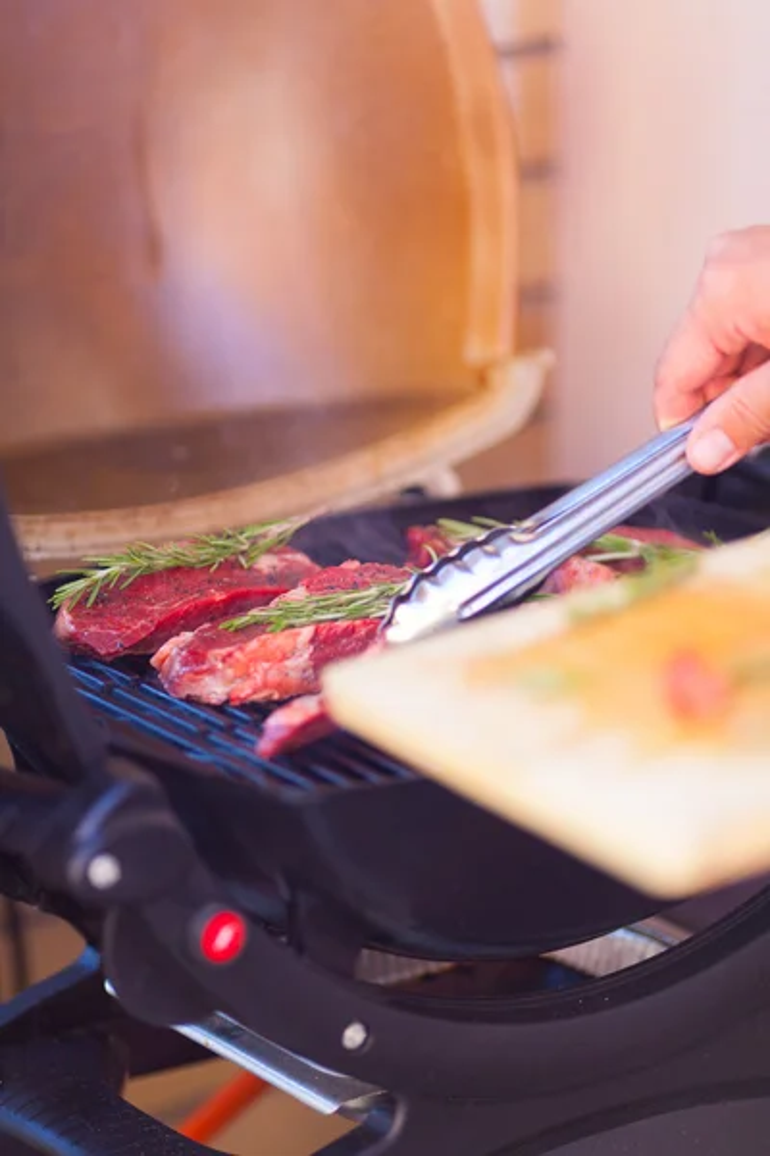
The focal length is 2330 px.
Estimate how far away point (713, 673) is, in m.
1.004
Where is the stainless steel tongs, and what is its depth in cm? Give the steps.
Position in the image: (536, 542)
Opposite edges: (385, 634), (693, 422)
Span in pixels = sqrt((693 - 385)**2 + (634 - 422)**2) = 374 px
True span ~ 19.9 cm
Distance = focal length * true span / span in pixels = 2330 * 19.9 / 374 = 124.0 cm
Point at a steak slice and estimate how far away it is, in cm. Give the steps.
Position in the image: (176, 604)
Opposite edges: (58, 638), (314, 563)
Span in pixels = sqrt((314 - 58)**2 + (638 - 563)**2) = 267 px
True span ~ 15.2 cm
Distance = focal length * true span / span in pixels = 2330 * 15.2 / 267 = 132.6 cm
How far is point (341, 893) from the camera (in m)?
1.120
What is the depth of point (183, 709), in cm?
123.2
